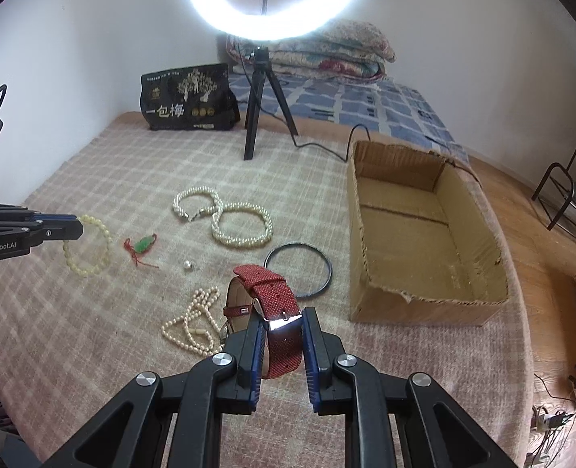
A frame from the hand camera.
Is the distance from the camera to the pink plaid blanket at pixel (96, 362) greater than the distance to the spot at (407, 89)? no
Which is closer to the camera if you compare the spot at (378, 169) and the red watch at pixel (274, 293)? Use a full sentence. Comparing the spot at (378, 169) and the red watch at pixel (274, 293), the smaller distance from the camera belongs to the red watch at pixel (274, 293).
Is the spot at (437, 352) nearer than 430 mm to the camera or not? yes
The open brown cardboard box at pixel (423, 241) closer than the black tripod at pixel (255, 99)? yes
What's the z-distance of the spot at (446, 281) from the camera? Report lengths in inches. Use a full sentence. In this image, the depth of the spot at (446, 281) is roughly 9.5 in.
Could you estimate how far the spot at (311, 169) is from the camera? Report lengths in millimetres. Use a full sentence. From the lens, the spot at (311, 169) is about 390 mm away.
